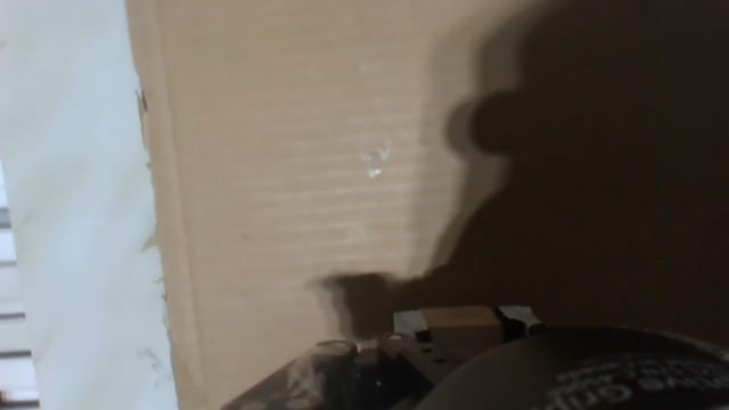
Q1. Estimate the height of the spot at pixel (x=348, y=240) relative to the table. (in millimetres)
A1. 0 millimetres

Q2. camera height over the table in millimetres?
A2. 237 millimetres

